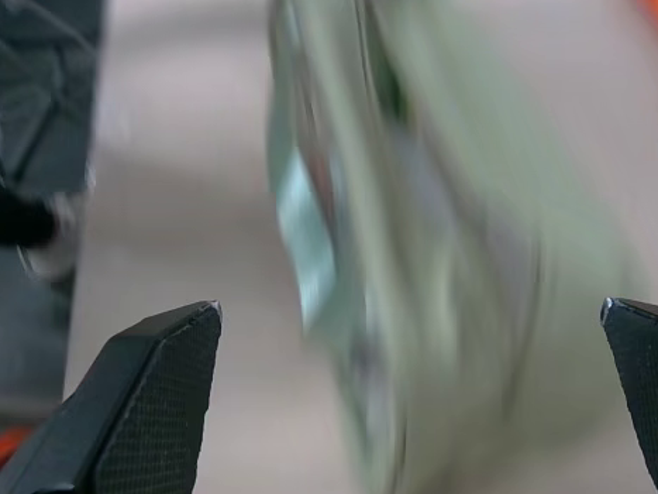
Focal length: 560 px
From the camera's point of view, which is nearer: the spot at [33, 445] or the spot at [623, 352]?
spot at [33, 445]
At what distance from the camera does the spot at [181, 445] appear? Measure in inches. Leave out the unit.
3.1
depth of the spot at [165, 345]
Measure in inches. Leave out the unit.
3.0
